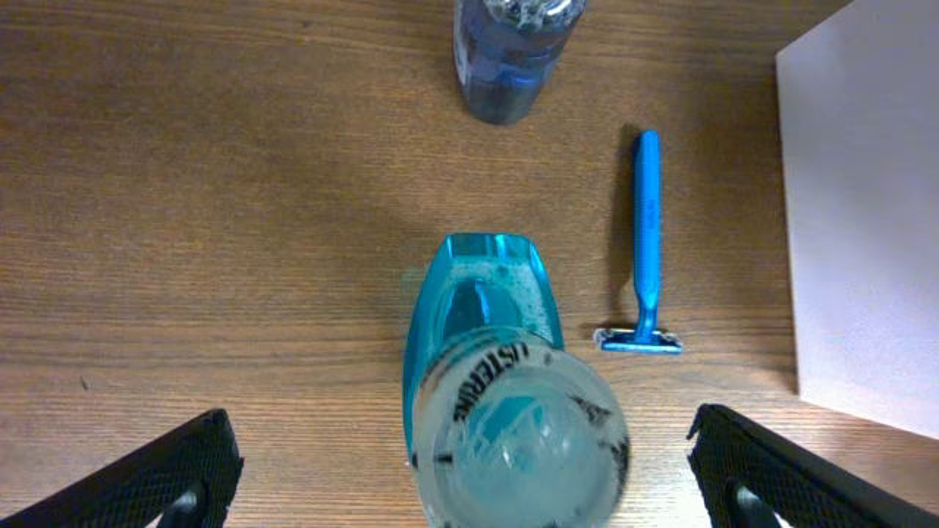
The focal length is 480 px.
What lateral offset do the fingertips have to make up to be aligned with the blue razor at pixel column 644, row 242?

3.4 inches right

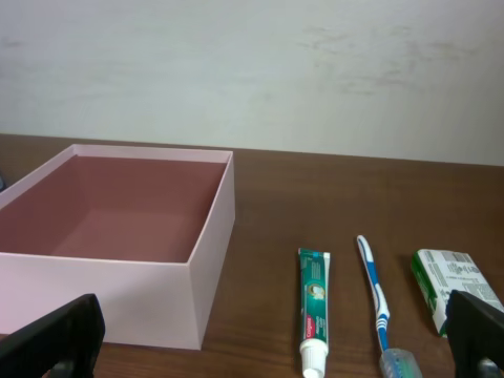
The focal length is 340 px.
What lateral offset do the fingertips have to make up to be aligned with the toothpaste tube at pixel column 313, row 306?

1.6 inches right

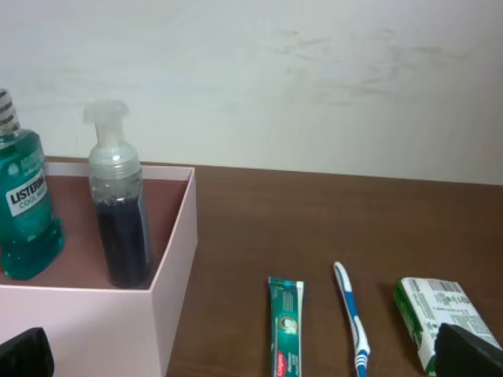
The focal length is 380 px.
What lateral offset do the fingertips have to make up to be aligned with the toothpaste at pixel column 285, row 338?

1.5 inches right

